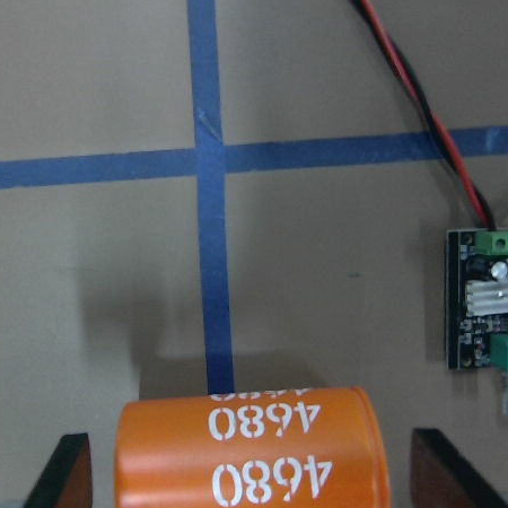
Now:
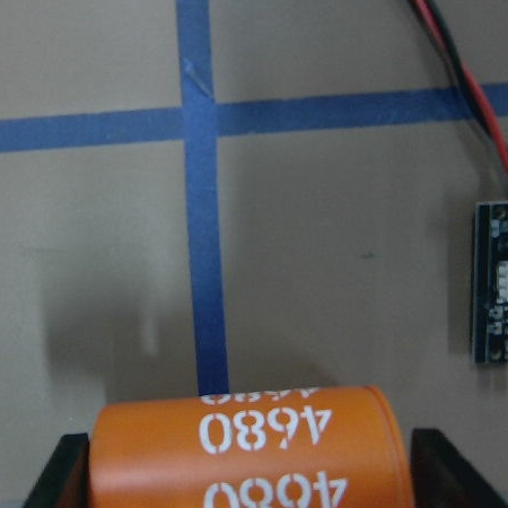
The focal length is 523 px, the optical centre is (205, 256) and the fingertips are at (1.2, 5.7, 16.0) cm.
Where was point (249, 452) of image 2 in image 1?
[250, 439]
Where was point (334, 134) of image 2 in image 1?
[325, 172]
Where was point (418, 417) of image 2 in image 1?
[400, 416]
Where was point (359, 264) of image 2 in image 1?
[347, 282]
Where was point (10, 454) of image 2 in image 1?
[43, 447]
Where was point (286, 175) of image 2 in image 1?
[283, 206]
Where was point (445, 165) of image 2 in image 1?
[420, 198]
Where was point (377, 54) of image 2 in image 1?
[361, 104]
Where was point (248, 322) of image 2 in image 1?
[252, 333]
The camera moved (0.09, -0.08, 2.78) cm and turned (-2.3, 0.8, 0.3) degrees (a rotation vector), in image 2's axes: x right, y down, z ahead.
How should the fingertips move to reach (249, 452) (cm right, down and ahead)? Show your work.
In image 1: (250, 439)
Lens distortion: small
Without the rotation = (250, 439) rotated by (2.3, -0.8, -0.3) degrees = (243, 415)
Disparity in y = 415 - 452 = -37 px
Pixels from centre = 415 - 256 = 159 px
Depth = (focal length * move down - pixels from centre * move ahead) / disparity = (523 * (-0.08) - 159 * 2.78) / (-37) = (-41.84 - 442.02) / (-37) = -483.86 / (-37) = 13.1 cm
Right of the camera = (x - centre x) * depth / focal length = (249 - 205) * 13.1 / 523 = 1.1 cm
Down from the camera = (y - centre y) * depth / focal length = (452 - 256) * 13.1 / 523 = 4.9 cm
Offset = (right, down, depth) - fingertips = (1.1, 4.9, 13.1) - (1.2, 5.7, 16.0) = (-0.1, -0.8, -2.9) cm
Between the fingers? maybe
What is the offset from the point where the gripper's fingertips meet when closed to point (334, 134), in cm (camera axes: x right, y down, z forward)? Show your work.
In image 1: (325, 172)
Lens distortion: small
Without the rotation = (325, 172) rotated by (2.3, -0.8, -0.3) degrees = (318, 150)
Disparity in x = 318 - 334 = -16 px
Pixels from centre = 318 - 205 = 113 px
Depth = (focal length * move right - pixels from centre * move ahead) / disparity = (523 * 0.09 - 113 * 2.78) / (-16) = (47.07 - 314.14) / (-16) = -267.07 / (-16) = 16.7 cm
Right of the camera = (x - centre x) * depth / focal length = (334 - 205) * 16.7 / 523 = 4.1 cm
Down from the camera = (y - centre y) * depth / focal length = (134 - 256) * 16.7 / 523 = -3.9 cm
Offset = (right, down, depth) - fingertips = (4.1, -3.9, 16.7) - (1.2, 5.7, 16.0) = (2.9, -9.6, 0.7) cm
Between the fingers? no
